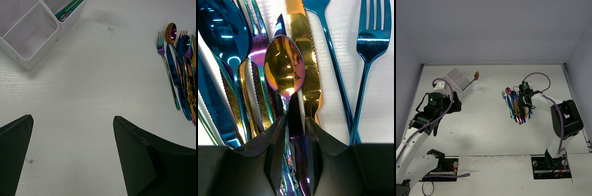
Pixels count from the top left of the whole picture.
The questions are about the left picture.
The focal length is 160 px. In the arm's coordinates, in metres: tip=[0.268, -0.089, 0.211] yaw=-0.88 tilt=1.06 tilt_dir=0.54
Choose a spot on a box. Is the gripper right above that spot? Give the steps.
Box: at (32, 33)
Spot straight below the gripper: (52, 122)
Gap right in the image ≈ -0.050 m
Gap up in the image ≈ 0.179 m
Image right, in the arm's axes = (cos(yaw), sin(yaw)) = (cos(-0.88), sin(-0.88)) = (0.637, -0.771)
Image up, in the arm's axes = (-sin(yaw), cos(yaw)) = (0.771, 0.637)
Move = gap right × image right + gap up × image up = -0.050 × (0.637, -0.771) + 0.179 × (0.771, 0.637) = (0.106, 0.153) m
New position = tip + move = (0.268, -0.089) + (0.106, 0.153) = (0.374, 0.064) m
Distance to move = √(0.106² + 0.153²) = 0.186 m
Lined up (within 0.02 m)? 0.186 ≥ 0.02, so no
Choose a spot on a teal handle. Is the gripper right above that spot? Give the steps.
Teal handle: at (69, 10)
Spot straight below the gripper: (52, 122)
Gap right in the image ≈ 0.019 m
Gap up in the image ≈ 0.221 m
Image right, in the arm's axes = (cos(yaw), sin(yaw)) = (cos(-0.88), sin(-0.88)) = (0.637, -0.771)
Image up, in the arm's axes = (-sin(yaw), cos(yaw)) = (0.771, 0.637)
Move = gap right × image right + gap up × image up = 0.019 × (0.637, -0.771) + 0.221 × (0.771, 0.637) = (0.182, 0.126) m
New position = tip + move = (0.268, -0.089) + (0.182, 0.126) = (0.450, 0.037) m
Distance to move = √(0.182² + 0.126²) = 0.221 m
Lined up (within 0.02 m)? 0.221 ≥ 0.02, so no
